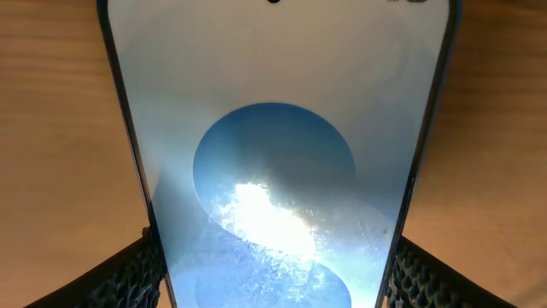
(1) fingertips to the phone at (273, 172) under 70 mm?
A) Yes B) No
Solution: A
